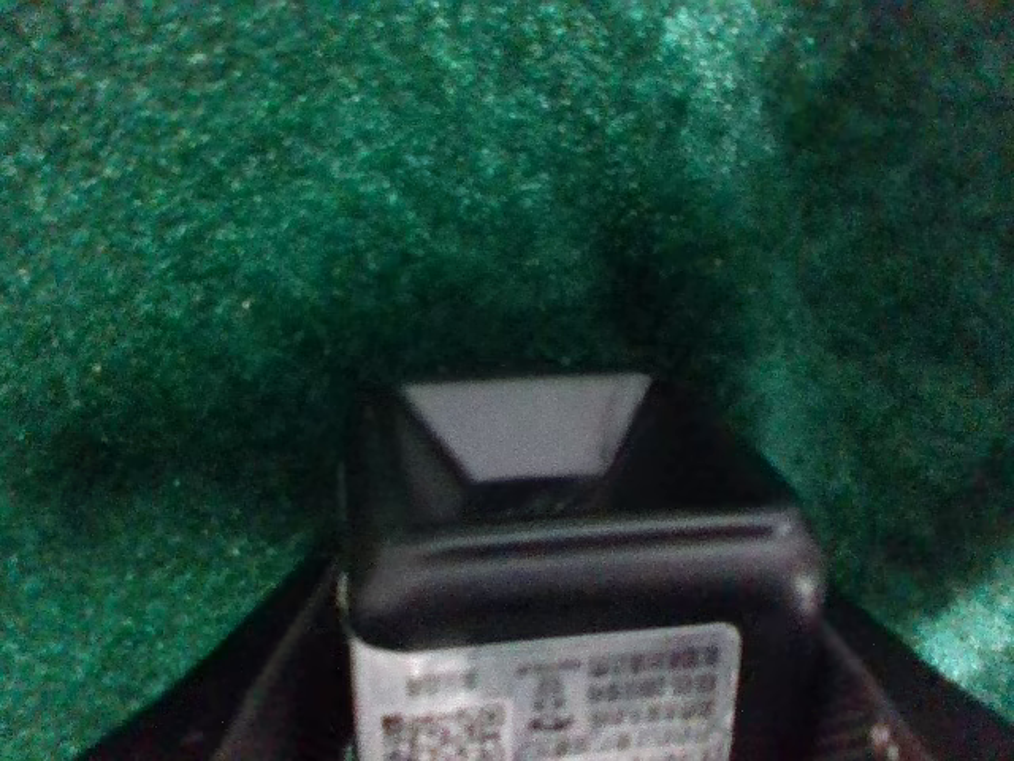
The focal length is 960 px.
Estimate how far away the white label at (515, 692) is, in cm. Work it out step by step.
Real span ≈ 3.3 cm
Edges: (354, 692), (737, 692)
Apparent span = 737 − 354 = 383 px
Depth = focal length × real span ÷ apparent span = 960 × 3.3 ÷ 383 = 8.3 cm
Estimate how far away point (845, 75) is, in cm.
10.9
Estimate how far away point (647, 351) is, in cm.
11.7
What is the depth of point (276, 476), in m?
0.116
